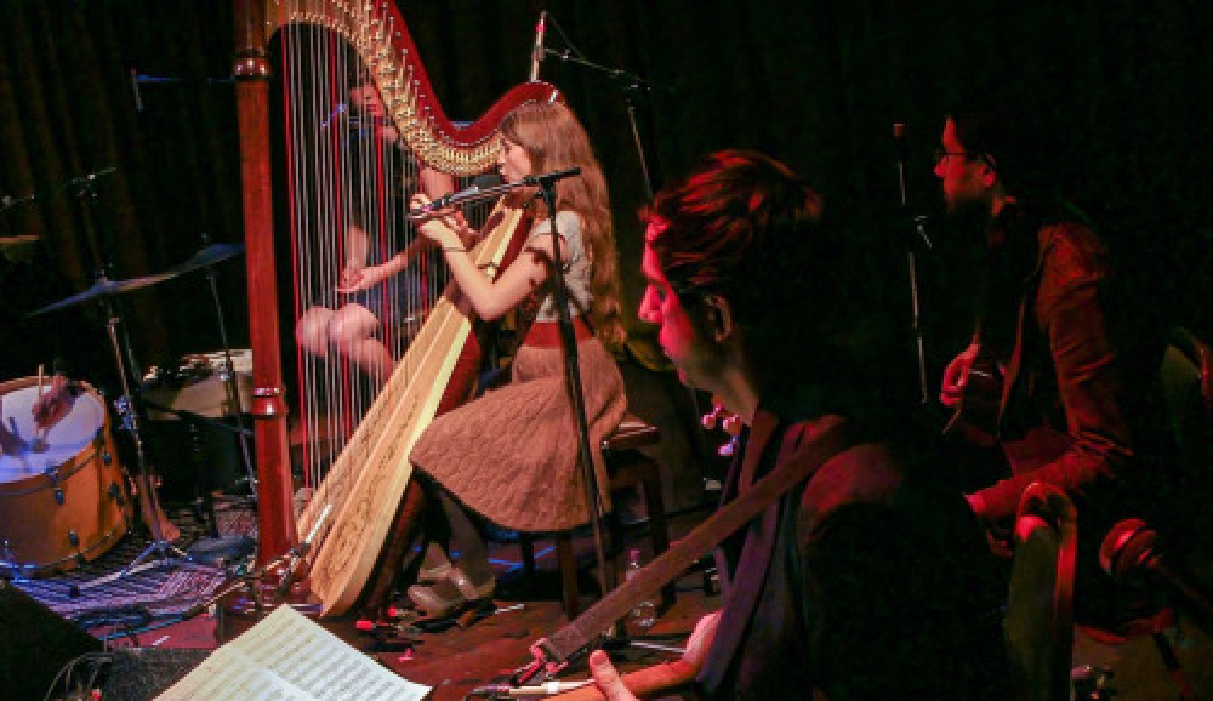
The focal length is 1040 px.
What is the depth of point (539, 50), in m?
4.137
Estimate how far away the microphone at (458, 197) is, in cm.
331.1
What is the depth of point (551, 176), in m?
3.016
